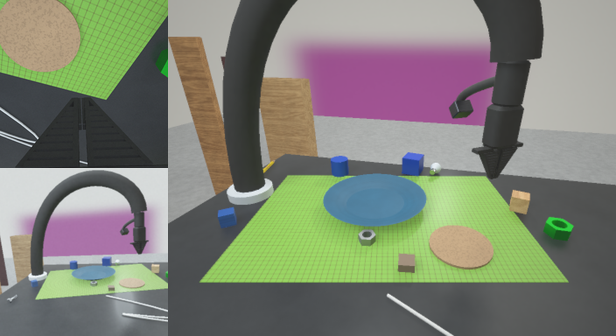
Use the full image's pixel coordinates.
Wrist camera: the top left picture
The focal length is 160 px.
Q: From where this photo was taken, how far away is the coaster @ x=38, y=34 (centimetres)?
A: 19.6 cm
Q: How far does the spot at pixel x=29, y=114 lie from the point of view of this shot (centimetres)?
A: 30.7 cm
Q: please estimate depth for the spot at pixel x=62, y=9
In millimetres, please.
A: 178 mm
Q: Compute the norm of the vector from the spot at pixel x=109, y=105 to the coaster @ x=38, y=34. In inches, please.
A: 7.0 in
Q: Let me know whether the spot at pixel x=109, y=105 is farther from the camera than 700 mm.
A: no
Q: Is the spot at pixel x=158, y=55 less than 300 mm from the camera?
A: yes
